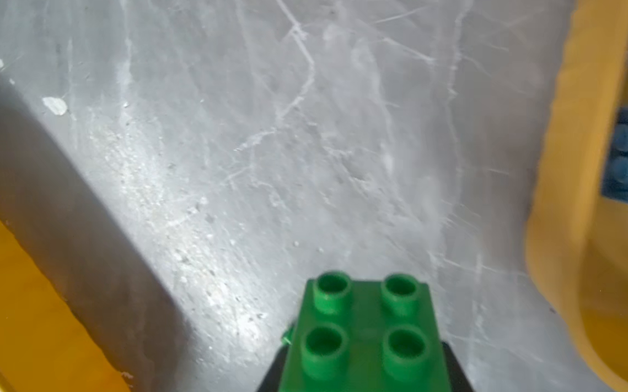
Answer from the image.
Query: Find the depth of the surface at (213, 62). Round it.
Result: Approximately 8 inches.
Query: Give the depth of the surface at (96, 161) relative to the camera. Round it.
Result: Approximately 9 inches.
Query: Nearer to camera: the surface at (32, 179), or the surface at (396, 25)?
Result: The surface at (396, 25).
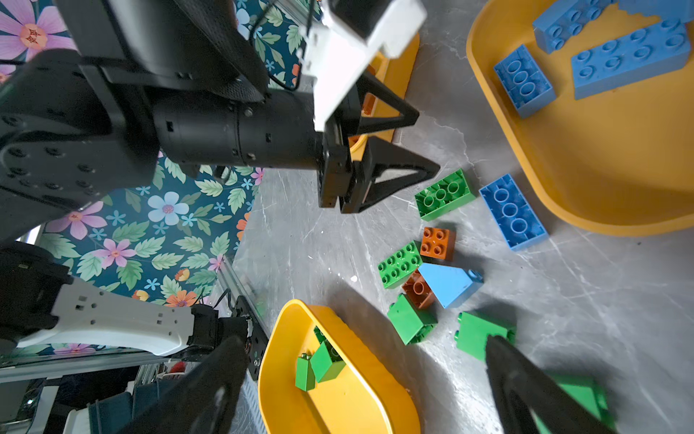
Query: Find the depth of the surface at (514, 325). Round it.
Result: Approximately 9 inches.
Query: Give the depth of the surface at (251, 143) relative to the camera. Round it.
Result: Approximately 6 inches.
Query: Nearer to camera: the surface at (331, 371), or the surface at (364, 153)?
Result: The surface at (364, 153).
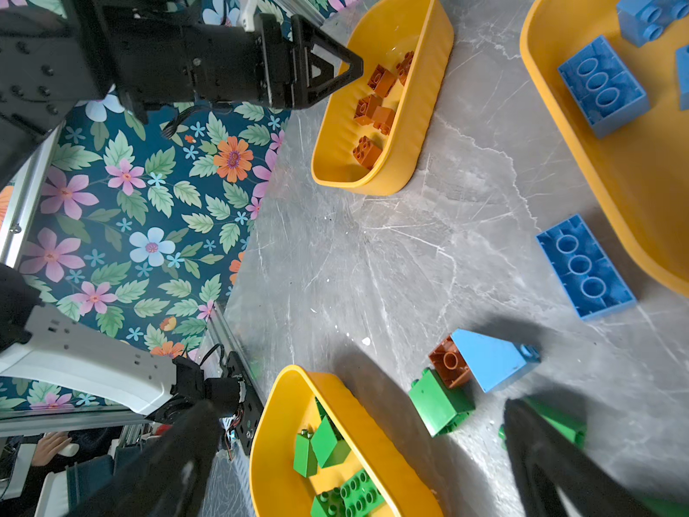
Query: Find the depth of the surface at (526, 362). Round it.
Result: Approximately 8 inches.
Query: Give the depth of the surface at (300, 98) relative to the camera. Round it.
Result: Approximately 10 inches.
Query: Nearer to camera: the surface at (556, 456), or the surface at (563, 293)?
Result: The surface at (556, 456).
